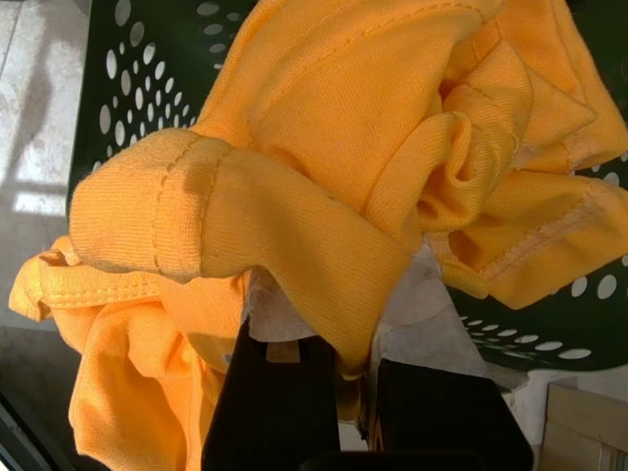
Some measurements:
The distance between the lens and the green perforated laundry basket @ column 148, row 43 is 401mm.
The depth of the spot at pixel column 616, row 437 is 499mm.
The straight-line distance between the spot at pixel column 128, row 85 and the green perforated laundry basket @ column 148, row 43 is 41mm.
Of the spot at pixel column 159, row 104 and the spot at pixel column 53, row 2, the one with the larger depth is the spot at pixel column 53, row 2.
